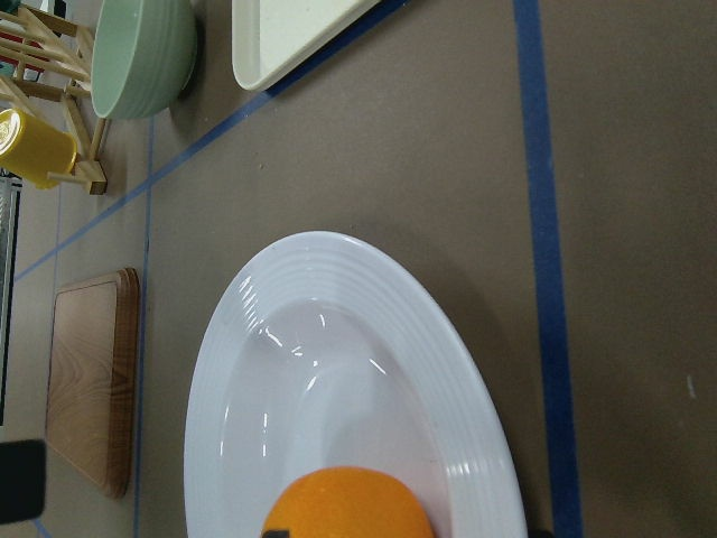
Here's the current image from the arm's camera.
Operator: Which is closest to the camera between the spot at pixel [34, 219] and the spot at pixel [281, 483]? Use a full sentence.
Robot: Of the two, the spot at pixel [34, 219] and the spot at pixel [281, 483], the one nearest the camera is the spot at pixel [281, 483].
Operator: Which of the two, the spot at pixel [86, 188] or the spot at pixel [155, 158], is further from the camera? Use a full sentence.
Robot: Of the spot at pixel [86, 188] and the spot at pixel [155, 158], the more distant from the viewpoint is the spot at pixel [86, 188].
